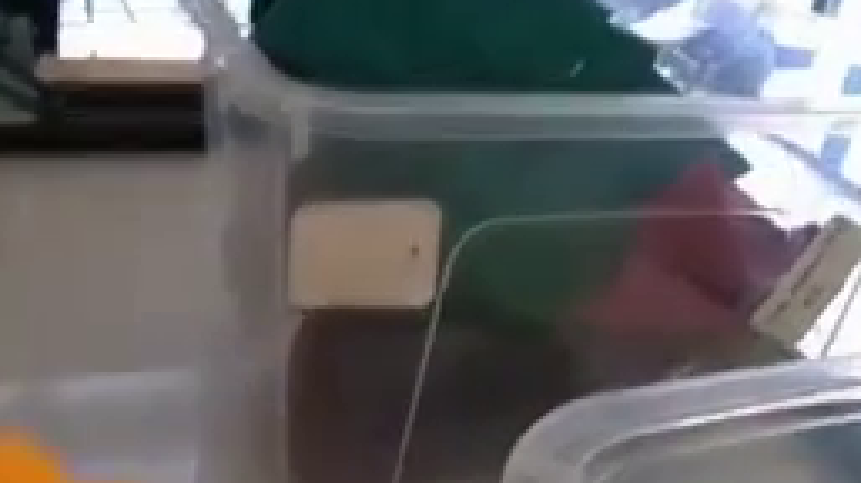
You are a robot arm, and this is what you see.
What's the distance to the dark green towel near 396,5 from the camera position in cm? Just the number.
35.3
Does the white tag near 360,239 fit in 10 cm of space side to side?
Yes.
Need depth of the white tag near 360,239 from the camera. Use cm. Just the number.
32.9
